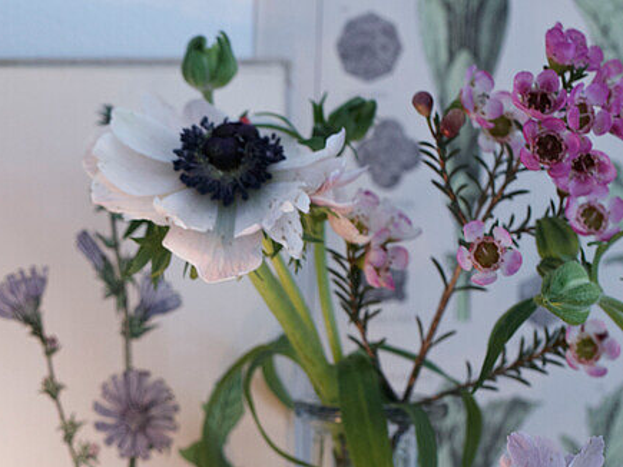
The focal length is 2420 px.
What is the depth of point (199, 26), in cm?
83.4
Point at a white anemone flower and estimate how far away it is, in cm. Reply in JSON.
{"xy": [209, 184], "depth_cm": 71.1}
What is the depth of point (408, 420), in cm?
76.7
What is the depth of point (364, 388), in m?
0.758
